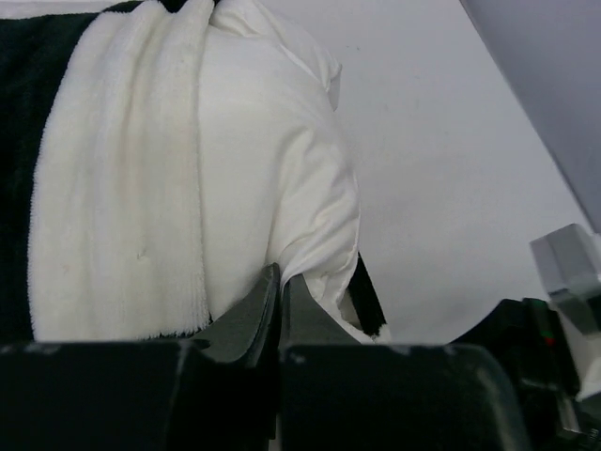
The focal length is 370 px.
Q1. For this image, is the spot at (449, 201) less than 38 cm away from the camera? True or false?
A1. False.

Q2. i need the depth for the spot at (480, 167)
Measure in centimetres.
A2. Approx. 56.4 cm.

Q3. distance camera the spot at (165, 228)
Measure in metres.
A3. Approx. 0.135 m.

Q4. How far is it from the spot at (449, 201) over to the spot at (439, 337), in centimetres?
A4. Approx. 19.2 cm.

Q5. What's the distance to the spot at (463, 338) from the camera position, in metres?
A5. Approx. 0.241 m.

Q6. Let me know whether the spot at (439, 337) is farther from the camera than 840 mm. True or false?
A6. False.

